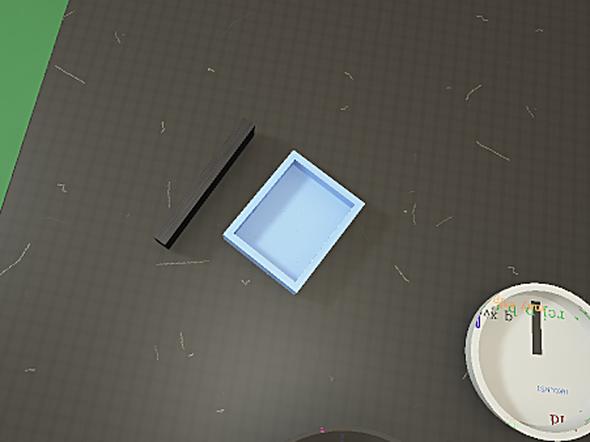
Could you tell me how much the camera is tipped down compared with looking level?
74 deg
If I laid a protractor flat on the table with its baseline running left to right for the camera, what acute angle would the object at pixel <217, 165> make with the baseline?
57 deg
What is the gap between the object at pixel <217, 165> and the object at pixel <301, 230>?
2.6 cm
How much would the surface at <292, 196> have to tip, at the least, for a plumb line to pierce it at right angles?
0 deg
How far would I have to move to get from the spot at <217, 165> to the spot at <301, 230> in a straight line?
7.3 cm
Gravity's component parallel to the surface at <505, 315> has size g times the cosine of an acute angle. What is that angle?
90 deg
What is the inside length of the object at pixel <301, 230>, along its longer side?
6.8 cm
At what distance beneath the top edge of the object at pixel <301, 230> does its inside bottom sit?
1.0 cm
